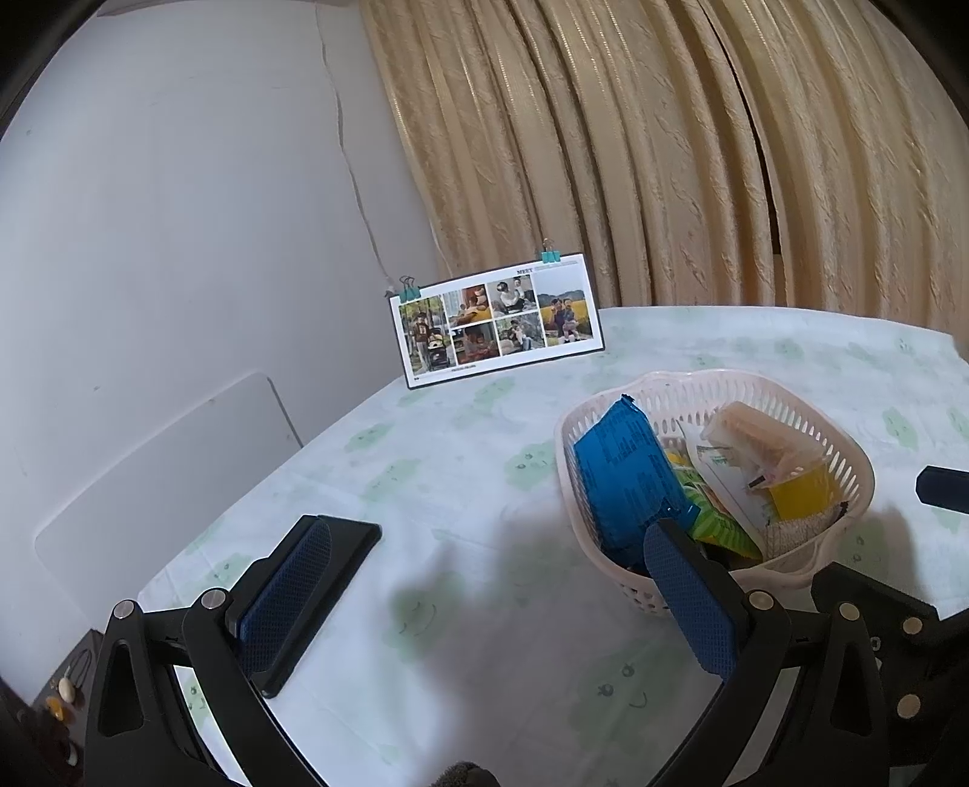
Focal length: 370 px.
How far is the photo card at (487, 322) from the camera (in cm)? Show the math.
Actual size ≈ 28.3 cm
Edge pixels: (398, 341), (592, 300)
Size in pixels = √((592 − 398)² + (341 − 300)²) = 198 px
Distance from the camera = focal length × actual size ÷ size in pixels = 370 × 28.3 ÷ 198 = 52.9 cm
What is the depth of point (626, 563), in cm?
15.7
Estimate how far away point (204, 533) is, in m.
0.313
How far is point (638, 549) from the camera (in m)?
0.155
